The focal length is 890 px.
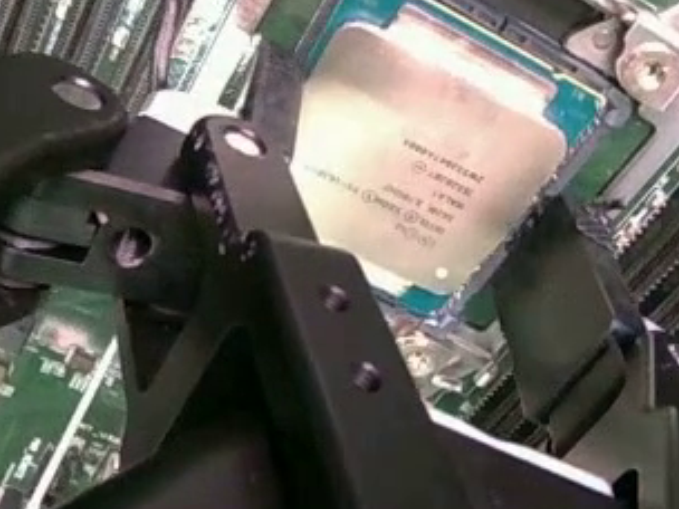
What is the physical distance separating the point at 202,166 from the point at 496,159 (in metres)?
0.057

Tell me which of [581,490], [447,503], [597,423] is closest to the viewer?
[447,503]

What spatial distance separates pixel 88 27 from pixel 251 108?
0.039 meters

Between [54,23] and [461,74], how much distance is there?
6.6 cm

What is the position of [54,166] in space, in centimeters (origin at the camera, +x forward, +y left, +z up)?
(9.6, 3.1, 1.0)

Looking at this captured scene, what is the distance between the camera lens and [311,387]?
7.4 cm

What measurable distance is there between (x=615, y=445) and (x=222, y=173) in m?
0.057

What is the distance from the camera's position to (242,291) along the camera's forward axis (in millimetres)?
89

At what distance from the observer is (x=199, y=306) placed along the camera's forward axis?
9.9 centimetres

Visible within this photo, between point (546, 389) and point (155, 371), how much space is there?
0.056 meters

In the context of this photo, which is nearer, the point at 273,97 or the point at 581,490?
the point at 581,490

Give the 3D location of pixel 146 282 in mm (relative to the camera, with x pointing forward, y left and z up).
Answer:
(106, 23, -3)

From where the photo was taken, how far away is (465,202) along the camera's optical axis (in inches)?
5.88

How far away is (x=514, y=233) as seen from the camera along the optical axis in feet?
0.504

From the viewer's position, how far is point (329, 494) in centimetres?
6.7

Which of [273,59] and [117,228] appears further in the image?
[273,59]

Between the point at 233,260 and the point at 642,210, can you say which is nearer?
the point at 233,260

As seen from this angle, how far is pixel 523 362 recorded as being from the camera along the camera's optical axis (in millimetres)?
137

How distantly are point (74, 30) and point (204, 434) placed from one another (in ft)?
0.298

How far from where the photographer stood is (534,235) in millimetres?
150

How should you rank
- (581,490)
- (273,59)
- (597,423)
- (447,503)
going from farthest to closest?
1. (273,59)
2. (597,423)
3. (581,490)
4. (447,503)

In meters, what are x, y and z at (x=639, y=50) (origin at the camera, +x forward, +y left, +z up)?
(0.133, -0.046, 0.031)

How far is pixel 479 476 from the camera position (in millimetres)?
85
